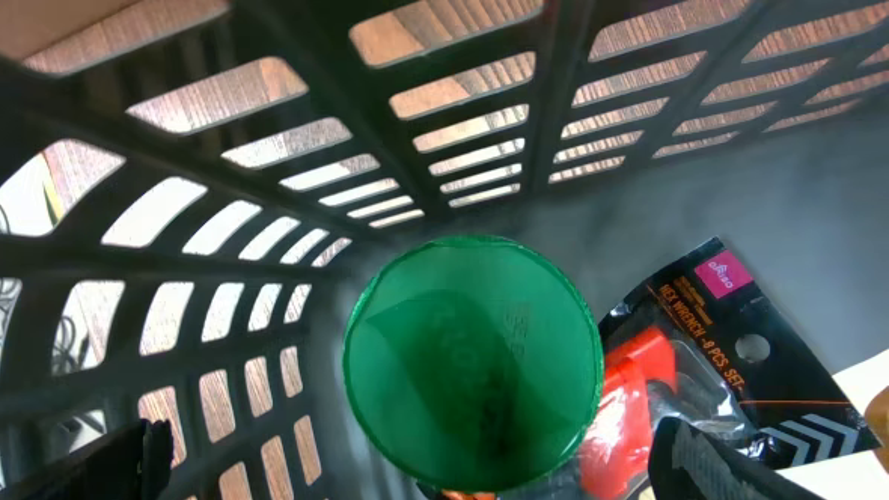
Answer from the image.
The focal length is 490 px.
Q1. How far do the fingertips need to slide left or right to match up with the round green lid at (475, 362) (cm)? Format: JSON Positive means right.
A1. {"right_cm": 1.9}

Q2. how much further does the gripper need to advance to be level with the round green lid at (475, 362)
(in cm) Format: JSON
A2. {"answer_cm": 3.4}

